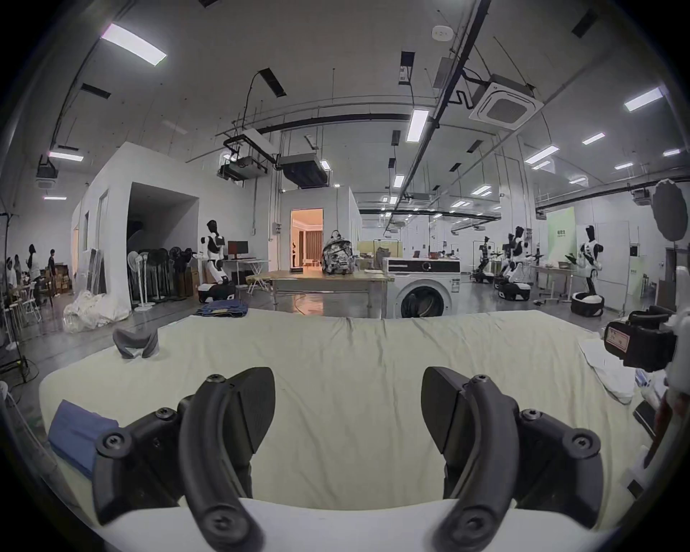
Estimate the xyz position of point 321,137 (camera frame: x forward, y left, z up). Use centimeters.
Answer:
(602.5, 81.4, 484.1)

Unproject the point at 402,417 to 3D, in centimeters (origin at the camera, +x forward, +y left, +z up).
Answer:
(33.7, -11.5, -28.2)

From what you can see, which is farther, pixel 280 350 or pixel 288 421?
pixel 280 350

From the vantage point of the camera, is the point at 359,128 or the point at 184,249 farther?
the point at 359,128

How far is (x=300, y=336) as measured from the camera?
752 mm

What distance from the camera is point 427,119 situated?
9.396 feet

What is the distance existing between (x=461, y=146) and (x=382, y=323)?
8.513 m

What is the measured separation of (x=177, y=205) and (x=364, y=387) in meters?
6.053

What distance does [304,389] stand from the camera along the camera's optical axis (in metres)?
0.429

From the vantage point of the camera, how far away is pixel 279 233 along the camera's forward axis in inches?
257.74

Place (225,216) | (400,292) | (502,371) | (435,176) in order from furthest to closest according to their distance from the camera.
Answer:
(435,176)
(225,216)
(400,292)
(502,371)

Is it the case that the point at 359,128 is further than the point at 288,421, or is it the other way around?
the point at 359,128

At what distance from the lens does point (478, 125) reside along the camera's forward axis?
442.9 cm

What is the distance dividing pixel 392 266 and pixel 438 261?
362mm

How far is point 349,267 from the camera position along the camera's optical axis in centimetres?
148.1

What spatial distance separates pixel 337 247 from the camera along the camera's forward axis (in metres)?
1.526

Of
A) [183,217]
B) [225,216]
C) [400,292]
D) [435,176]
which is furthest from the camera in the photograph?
[435,176]

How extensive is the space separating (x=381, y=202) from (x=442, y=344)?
26.879ft

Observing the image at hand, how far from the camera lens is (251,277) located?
133.6cm

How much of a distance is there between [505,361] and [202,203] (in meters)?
5.773

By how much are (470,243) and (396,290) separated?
7.011 meters

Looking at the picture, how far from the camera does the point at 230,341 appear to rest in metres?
0.629

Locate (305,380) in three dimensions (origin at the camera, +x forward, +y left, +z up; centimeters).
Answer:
(46.6, 9.9, -26.1)
